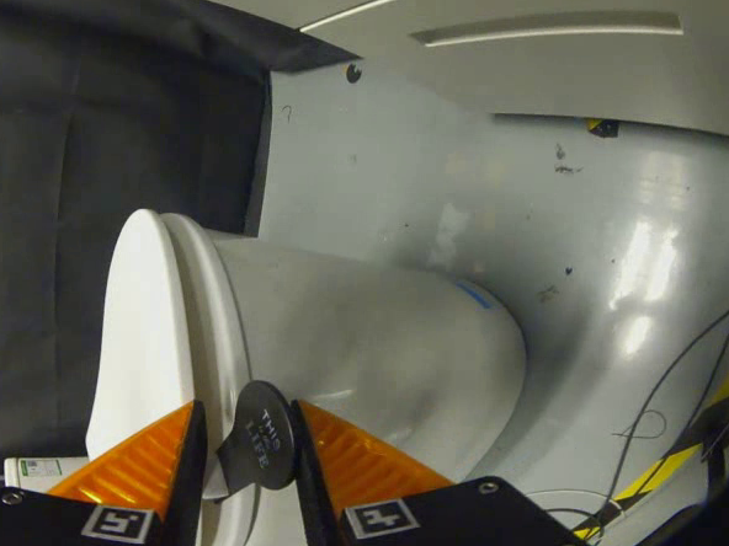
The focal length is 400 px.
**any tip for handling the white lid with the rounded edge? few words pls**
Move it slowly, don't let it slam.

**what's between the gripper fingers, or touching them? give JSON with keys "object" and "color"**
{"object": "flat rounded piece with lettering on it", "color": "black"}

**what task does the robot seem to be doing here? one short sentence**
It seems to be opening or closing a toilet seat or lid.

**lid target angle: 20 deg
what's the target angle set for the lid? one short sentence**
The lid target angle is 20 deg.

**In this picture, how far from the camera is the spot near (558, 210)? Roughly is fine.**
482 millimetres

